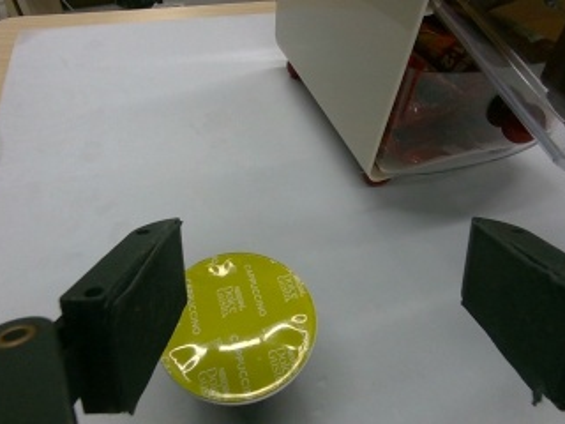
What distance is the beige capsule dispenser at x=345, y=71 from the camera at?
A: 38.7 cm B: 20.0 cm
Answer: B
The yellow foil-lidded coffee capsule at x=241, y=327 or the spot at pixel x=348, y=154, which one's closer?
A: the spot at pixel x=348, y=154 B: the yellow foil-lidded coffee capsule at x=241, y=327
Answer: B
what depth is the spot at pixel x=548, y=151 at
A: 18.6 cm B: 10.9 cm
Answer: B
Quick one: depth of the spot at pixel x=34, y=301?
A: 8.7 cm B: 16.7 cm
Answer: B
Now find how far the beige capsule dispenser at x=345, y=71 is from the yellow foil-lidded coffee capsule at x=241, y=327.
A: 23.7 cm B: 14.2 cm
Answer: B
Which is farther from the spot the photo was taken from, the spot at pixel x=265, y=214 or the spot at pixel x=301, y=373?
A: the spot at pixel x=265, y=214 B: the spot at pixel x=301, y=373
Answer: A
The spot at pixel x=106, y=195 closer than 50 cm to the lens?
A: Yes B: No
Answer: A
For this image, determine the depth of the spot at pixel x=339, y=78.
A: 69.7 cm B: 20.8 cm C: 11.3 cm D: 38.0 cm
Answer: B
